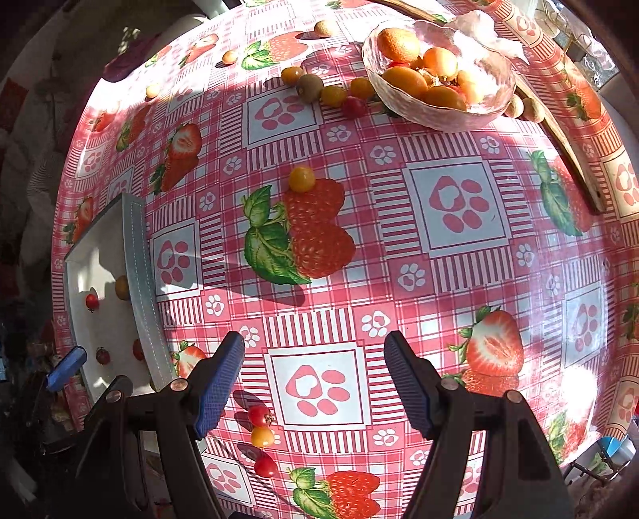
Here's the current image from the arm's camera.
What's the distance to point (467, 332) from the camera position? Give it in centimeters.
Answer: It's roughly 14.8 centimeters from the lens.
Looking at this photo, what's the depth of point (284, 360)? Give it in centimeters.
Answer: The depth is 18.1 centimeters.
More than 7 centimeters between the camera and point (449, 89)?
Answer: Yep.
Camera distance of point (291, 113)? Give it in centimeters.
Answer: Maybe 19.3 centimeters.
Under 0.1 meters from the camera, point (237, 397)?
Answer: Nope.
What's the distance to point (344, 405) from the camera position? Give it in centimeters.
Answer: I'd say 16.8 centimeters.
